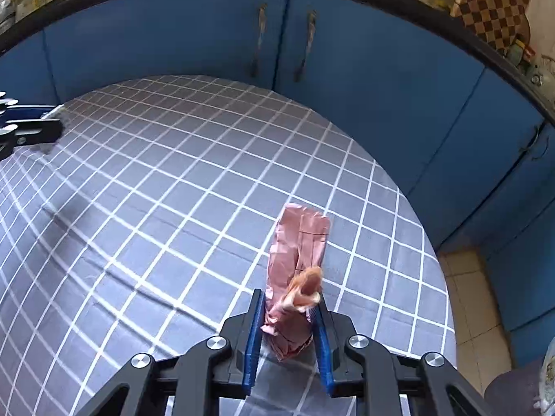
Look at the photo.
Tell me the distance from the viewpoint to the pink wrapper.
0.128 m
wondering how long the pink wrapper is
0.080 m
